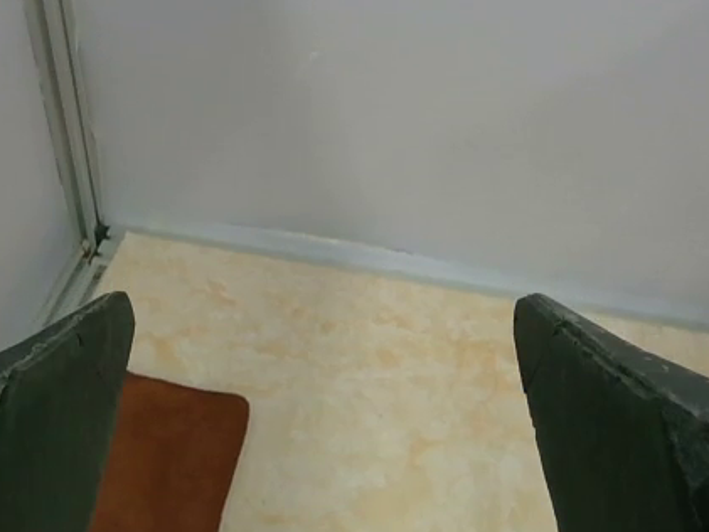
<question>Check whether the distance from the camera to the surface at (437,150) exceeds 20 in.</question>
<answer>Yes</answer>
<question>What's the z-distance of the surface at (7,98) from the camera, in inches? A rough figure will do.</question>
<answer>23 in</answer>
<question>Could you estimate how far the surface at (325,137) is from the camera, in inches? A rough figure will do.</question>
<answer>28 in</answer>
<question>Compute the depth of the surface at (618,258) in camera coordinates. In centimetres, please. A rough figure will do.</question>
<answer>79 cm</answer>
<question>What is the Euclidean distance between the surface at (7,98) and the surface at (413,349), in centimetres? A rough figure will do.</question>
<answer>48 cm</answer>
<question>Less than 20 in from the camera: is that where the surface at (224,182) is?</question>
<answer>No</answer>
